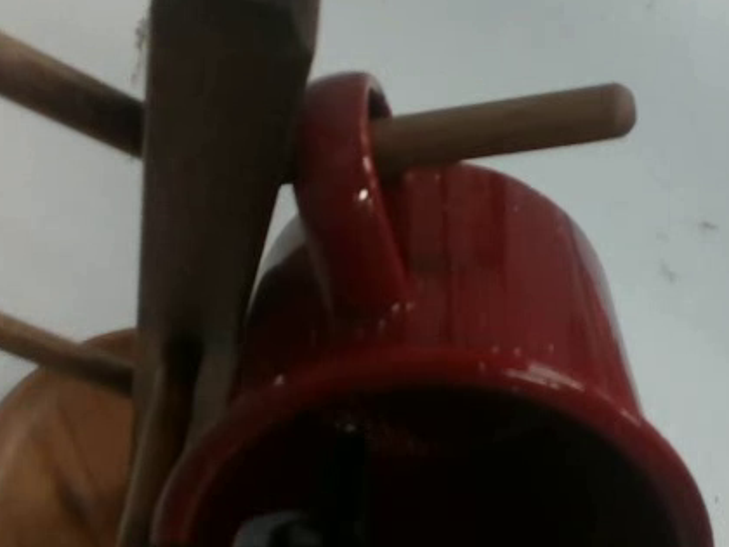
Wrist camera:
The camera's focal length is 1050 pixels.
Prompt: So how far away from us is the spot at pixel (641, 363) in this picture (centimetres)? Roughly is fine.
Response: 51 centimeters

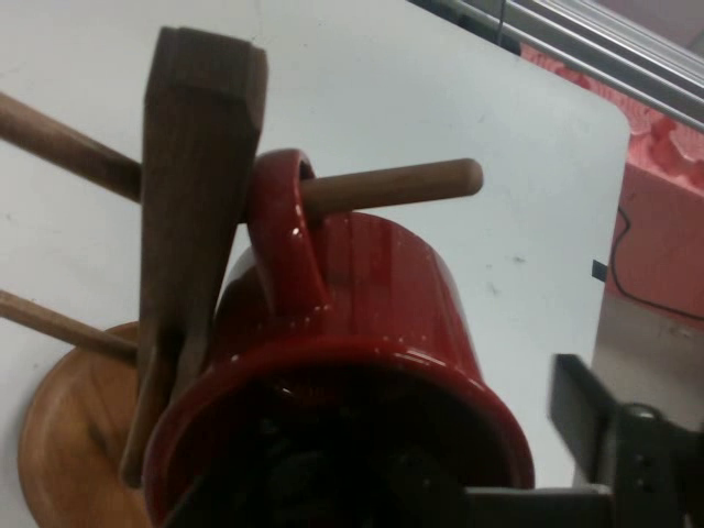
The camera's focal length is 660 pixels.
Prompt: So how far away from us is the wooden mug tree located at (199, 165) in this picture (centimetres)? Roughly is fine.
Response: 14 centimeters

